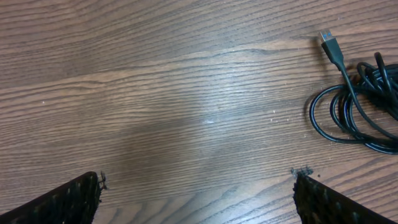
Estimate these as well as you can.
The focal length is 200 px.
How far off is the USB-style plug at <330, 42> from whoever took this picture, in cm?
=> 21.9 centimetres
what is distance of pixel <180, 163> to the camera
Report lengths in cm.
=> 24.0 centimetres
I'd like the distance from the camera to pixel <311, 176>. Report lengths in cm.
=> 24.4 centimetres
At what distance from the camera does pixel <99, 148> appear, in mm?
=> 238 millimetres
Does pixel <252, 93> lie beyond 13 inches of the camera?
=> No
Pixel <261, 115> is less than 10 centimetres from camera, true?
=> No
